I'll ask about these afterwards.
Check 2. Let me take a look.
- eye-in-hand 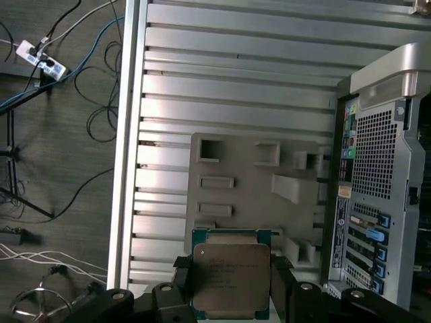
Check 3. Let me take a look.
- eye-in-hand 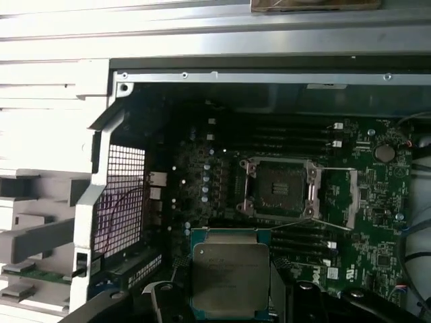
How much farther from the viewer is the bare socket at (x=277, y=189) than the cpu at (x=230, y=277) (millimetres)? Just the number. 184
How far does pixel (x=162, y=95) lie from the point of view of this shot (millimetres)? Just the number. 279
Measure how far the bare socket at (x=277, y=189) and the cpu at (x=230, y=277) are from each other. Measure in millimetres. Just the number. 199
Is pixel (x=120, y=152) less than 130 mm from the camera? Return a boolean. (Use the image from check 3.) false
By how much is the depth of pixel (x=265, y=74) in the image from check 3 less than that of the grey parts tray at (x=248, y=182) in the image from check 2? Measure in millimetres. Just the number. 262
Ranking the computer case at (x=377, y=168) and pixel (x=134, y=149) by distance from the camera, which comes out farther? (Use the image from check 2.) pixel (x=134, y=149)
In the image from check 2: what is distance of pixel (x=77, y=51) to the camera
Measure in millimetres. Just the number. 1246
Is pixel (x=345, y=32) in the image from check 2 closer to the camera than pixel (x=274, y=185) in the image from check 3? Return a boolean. false
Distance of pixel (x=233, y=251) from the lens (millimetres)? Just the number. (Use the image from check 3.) 143
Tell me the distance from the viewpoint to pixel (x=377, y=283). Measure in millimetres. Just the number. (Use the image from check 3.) 304
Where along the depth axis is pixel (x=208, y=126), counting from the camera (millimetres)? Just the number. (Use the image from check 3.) 338
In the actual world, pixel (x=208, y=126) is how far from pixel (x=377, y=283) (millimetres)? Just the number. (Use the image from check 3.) 272
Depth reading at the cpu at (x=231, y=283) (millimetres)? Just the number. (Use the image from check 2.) 141
